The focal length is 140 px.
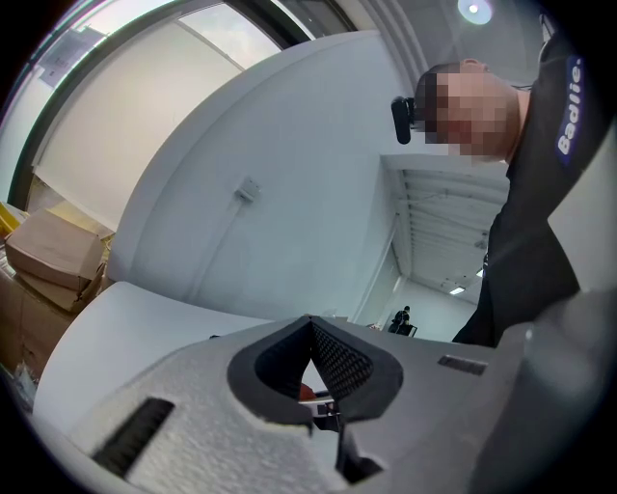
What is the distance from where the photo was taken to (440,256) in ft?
8.166

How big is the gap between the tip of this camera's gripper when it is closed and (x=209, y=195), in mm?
570

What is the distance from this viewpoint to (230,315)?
1.639 feet

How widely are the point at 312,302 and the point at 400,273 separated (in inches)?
173.10

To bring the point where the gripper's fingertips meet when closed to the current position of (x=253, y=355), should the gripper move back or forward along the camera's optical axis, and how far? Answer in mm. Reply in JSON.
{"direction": "back", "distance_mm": 51}

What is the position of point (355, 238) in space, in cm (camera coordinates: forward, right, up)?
(124.2, 40.3, 7.1)

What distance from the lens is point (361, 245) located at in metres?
1.355

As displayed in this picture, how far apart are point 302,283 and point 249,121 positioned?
90.2 cm

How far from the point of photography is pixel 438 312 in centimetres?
352.3

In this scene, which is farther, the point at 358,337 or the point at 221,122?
the point at 221,122

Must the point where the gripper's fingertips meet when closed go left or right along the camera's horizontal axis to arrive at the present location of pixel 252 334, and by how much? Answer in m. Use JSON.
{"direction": "left", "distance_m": 0.043}

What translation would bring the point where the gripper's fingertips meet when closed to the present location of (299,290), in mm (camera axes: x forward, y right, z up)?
(814, -73, -234)

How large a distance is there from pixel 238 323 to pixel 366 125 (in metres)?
1.584

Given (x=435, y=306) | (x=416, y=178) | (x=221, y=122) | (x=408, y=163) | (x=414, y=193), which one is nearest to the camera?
(x=221, y=122)

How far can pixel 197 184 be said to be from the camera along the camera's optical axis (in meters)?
0.420

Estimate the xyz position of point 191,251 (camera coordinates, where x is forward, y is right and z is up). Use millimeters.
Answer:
(463, -445, -17)

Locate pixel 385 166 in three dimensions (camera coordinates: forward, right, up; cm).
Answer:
(129.8, 78.4, 83.4)

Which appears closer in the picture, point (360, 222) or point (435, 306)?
point (360, 222)

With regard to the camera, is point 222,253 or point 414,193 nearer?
point 222,253

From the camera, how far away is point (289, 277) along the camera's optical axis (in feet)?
2.742

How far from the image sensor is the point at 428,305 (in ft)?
12.346

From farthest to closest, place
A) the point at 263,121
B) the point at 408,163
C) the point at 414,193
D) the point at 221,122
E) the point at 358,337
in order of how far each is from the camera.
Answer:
the point at 414,193
the point at 408,163
the point at 263,121
the point at 221,122
the point at 358,337

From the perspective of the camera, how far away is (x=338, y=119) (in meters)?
0.760

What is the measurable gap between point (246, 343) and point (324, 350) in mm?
52

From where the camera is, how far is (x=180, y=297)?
45.8cm

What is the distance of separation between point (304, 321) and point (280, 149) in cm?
71.6

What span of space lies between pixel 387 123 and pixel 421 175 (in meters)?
0.724
